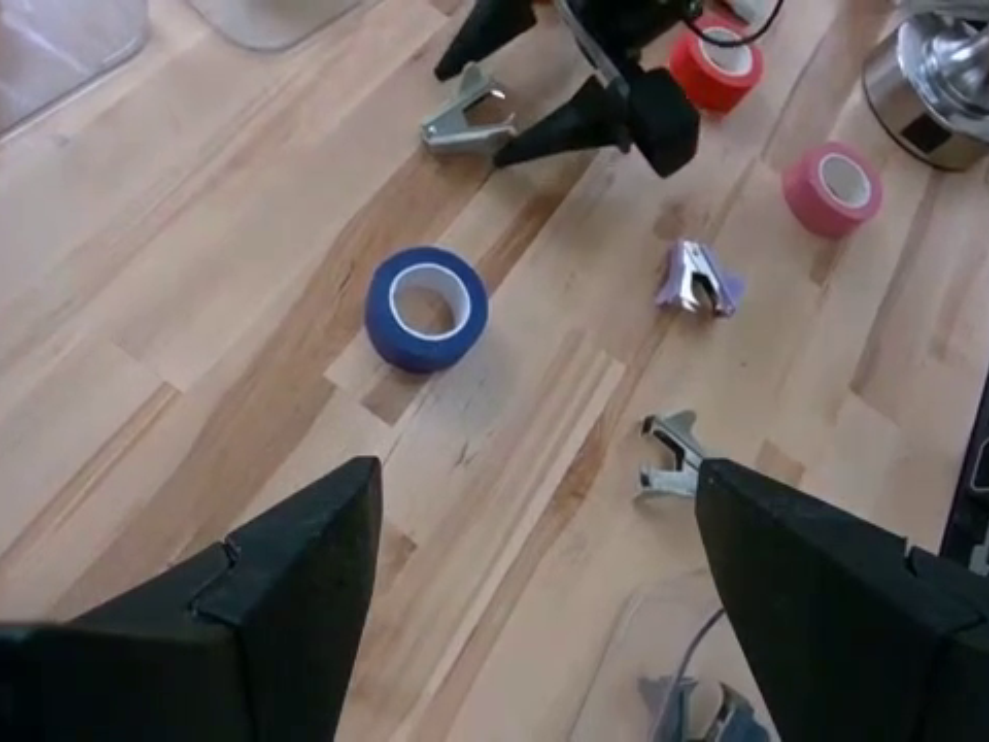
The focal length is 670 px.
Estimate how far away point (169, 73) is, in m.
0.36
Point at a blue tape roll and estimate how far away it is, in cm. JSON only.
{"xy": [427, 268], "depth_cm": 34.5}
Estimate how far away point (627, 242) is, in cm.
41.7
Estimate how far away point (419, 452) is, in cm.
33.6
